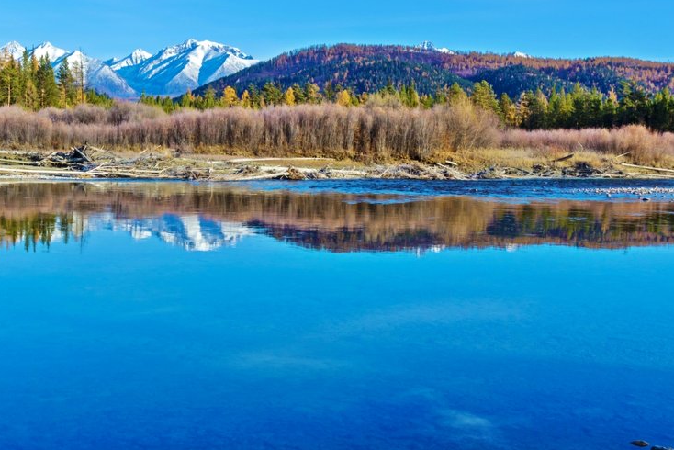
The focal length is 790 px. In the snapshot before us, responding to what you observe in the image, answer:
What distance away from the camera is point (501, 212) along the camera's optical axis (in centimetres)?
2443

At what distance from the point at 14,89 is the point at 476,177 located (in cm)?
5265

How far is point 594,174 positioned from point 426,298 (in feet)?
132

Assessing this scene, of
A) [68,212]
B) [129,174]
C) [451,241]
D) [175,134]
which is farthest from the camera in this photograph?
[175,134]

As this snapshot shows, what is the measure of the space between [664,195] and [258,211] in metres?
19.9

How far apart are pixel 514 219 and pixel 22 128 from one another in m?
38.9

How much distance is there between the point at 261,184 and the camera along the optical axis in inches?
1449

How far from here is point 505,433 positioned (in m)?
6.26

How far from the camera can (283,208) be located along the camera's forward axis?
80.8 ft

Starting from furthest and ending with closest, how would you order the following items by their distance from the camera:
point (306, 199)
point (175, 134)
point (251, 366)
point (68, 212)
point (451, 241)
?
point (175, 134) > point (306, 199) > point (68, 212) > point (451, 241) > point (251, 366)

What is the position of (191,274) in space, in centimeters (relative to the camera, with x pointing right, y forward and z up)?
(-236, 1266, -79)

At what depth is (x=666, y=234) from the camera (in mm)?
19870

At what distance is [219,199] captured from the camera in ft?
89.2

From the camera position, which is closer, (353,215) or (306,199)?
(353,215)

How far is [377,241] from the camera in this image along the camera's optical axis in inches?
674

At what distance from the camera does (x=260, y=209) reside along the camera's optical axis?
23731 millimetres

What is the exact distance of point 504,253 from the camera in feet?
51.8

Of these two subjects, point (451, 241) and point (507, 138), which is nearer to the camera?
point (451, 241)

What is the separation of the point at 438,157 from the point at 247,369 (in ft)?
149

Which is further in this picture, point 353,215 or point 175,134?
point 175,134

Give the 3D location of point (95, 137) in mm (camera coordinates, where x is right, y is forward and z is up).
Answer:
(-16246, 52510, 5933)

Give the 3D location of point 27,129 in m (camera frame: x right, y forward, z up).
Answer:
(-20.43, 51.02, 6.37)

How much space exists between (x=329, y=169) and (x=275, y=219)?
23355 mm
